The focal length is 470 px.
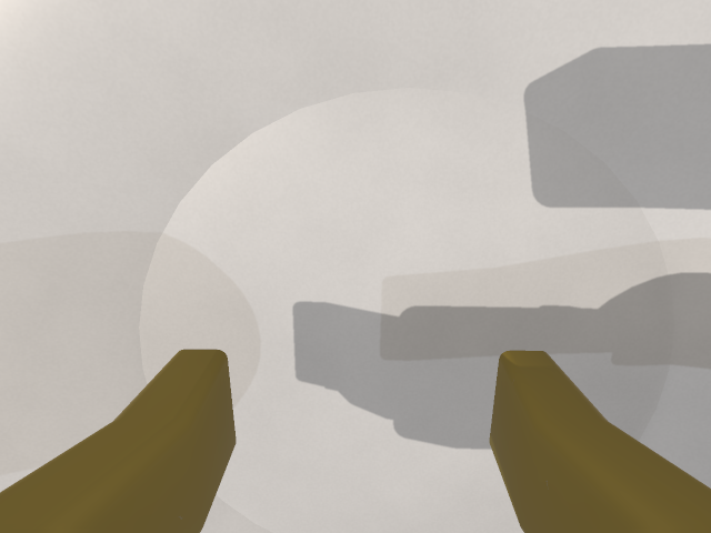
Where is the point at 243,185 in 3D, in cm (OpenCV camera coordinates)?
(-2.5, -1.8, 10.5)

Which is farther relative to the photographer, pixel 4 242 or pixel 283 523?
pixel 283 523

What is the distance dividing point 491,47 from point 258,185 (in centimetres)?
5.6

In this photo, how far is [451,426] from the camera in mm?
123

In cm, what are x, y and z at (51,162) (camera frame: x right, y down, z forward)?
(-6.2, -2.1, 9.8)

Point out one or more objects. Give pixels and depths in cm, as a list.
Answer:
- plate [382,240]: 10.8 cm

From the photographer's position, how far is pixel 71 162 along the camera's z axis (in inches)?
3.89

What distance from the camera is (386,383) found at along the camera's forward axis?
0.120 metres

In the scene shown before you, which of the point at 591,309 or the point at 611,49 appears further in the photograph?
the point at 591,309

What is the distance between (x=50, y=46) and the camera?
0.290 ft

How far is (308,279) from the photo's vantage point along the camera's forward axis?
0.112 metres

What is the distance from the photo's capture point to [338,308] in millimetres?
114

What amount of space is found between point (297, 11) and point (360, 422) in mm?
97

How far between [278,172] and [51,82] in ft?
0.147

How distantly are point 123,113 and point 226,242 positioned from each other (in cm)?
3.3

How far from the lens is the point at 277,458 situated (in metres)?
0.129

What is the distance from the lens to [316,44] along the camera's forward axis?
92 millimetres
